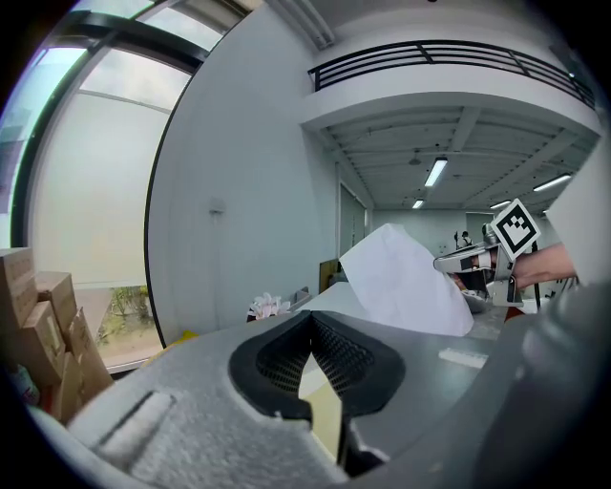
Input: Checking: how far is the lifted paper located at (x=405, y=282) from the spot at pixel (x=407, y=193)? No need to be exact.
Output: Approx. 16 feet.
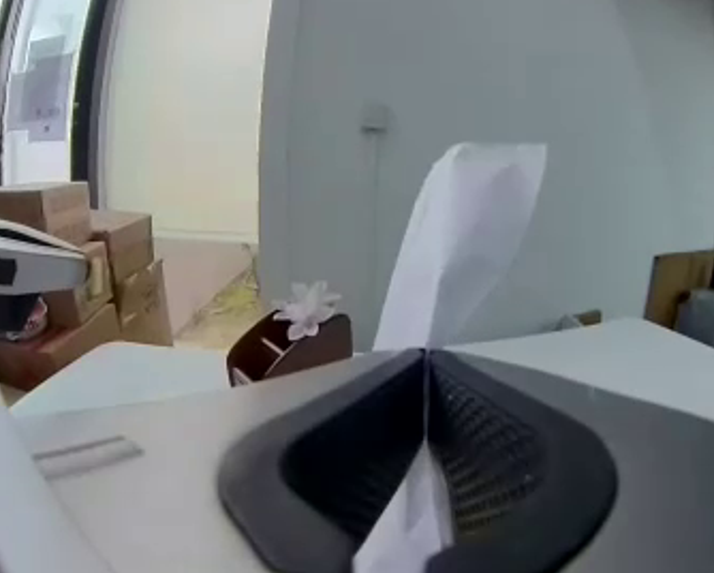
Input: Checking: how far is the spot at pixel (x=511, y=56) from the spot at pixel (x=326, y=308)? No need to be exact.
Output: Approx. 4 feet.
